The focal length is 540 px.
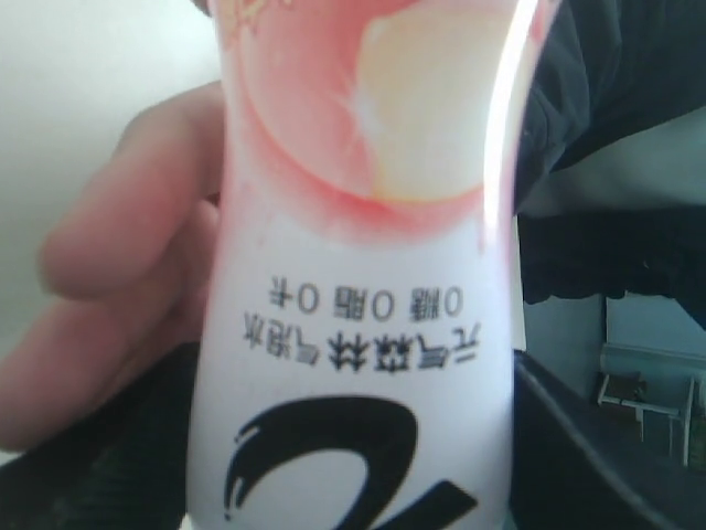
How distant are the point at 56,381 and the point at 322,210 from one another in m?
0.049

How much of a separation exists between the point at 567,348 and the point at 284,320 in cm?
354.9

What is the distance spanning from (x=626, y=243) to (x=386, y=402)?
0.603 meters

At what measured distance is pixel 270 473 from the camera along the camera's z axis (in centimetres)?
7.2

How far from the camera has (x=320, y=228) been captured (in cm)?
7.1

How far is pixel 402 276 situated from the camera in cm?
7.1

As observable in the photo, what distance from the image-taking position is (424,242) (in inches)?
2.84

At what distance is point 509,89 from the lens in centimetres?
7.6

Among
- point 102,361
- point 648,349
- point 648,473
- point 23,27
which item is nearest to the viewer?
point 648,473

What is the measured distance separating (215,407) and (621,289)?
0.649m

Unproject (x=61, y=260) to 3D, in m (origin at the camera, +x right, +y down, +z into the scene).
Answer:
(-0.042, 0.003, 0.079)

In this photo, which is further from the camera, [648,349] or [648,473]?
[648,349]

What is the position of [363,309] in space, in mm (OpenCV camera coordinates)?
(2, 9, 70)

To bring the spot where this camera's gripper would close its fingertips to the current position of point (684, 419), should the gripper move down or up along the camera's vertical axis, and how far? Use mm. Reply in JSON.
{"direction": "down", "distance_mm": 1101}

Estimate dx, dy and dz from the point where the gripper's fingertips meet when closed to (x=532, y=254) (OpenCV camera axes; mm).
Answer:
(224, -14, 558)

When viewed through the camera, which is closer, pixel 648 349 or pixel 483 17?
pixel 483 17

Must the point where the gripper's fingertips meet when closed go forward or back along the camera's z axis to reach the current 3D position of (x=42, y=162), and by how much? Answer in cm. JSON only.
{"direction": "forward", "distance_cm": 5.4}

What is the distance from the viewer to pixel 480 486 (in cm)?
7.6

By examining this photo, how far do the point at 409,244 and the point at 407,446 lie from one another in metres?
0.027

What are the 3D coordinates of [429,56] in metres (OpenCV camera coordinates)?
(0.010, -0.023, 0.069)

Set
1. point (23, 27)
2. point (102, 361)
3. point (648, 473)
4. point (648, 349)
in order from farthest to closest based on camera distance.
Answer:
point (648, 349) → point (23, 27) → point (102, 361) → point (648, 473)

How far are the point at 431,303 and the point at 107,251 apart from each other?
0.156 ft

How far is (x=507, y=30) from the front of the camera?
72 mm

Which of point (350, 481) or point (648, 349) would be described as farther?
point (648, 349)

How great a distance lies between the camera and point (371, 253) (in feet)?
0.231

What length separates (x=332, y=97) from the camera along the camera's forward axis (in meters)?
0.069

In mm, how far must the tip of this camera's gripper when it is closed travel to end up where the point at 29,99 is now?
135
